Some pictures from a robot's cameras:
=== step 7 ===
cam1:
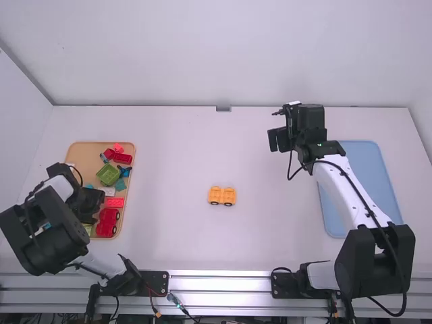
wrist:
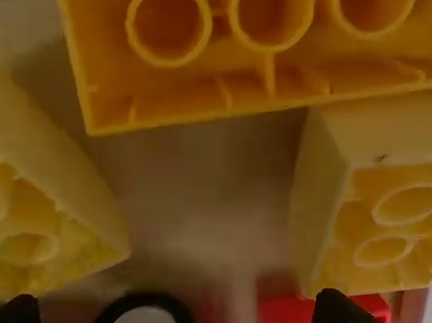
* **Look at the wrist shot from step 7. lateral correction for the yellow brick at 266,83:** right
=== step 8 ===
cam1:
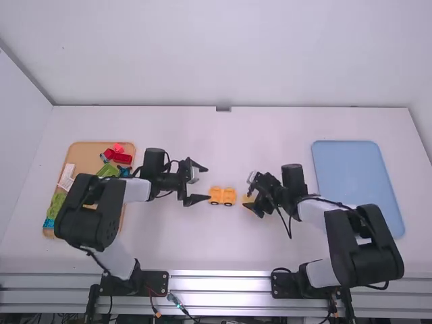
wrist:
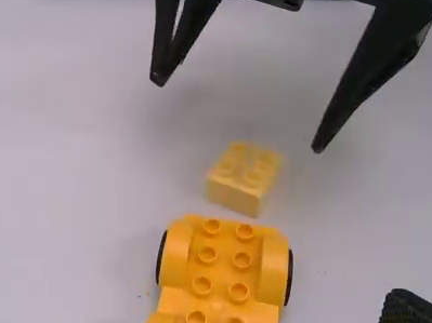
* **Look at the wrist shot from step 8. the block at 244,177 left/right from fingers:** 0.037 m right
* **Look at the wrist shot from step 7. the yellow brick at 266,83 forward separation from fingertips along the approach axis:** 0.008 m
